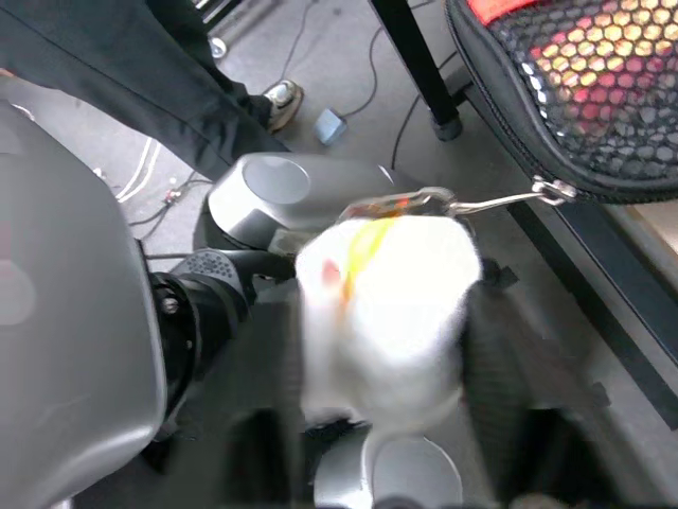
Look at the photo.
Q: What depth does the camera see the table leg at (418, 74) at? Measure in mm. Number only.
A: 792
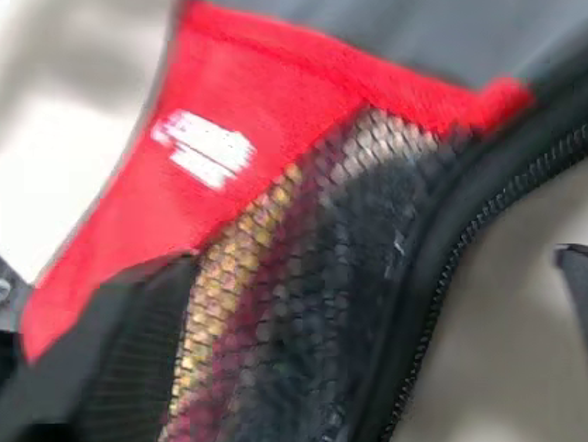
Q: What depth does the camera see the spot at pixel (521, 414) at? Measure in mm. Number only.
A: 106
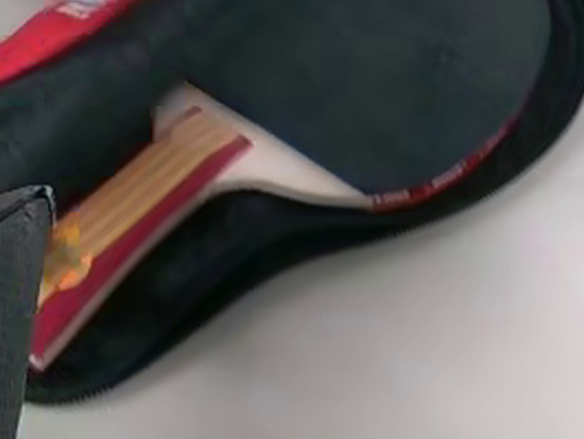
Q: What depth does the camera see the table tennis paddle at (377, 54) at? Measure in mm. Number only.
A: 285
